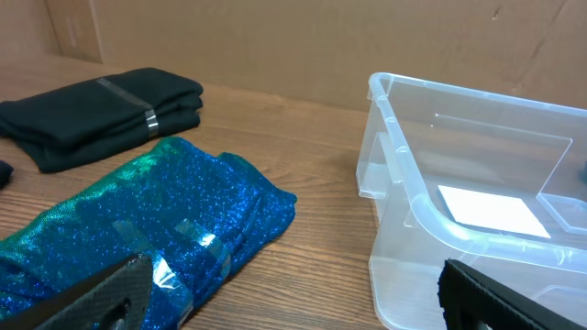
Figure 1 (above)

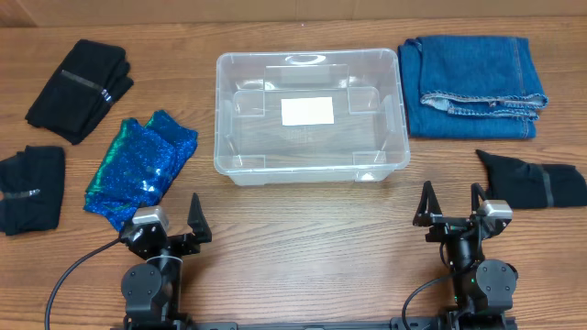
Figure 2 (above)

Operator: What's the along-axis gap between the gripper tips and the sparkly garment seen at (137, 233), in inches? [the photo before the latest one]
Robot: Looks like 4.1 inches.
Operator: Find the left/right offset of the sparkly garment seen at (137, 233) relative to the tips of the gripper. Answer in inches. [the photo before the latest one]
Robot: Looks like 4.6 inches left.
